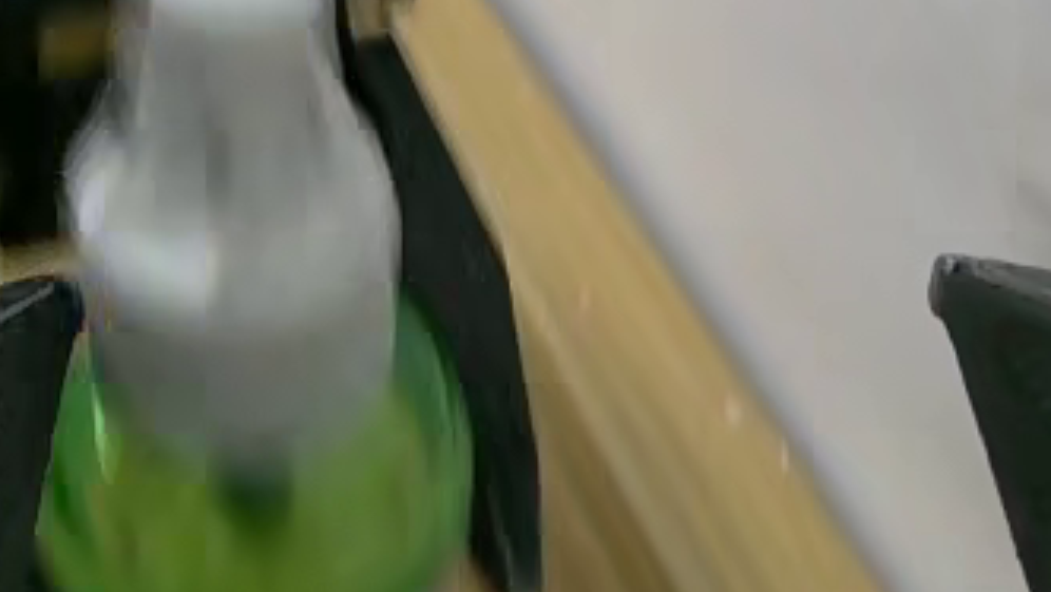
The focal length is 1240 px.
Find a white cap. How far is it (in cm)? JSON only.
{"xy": [235, 226], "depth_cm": 10.1}
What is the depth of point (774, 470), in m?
0.366
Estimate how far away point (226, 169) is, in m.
0.099
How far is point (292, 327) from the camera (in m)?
0.105
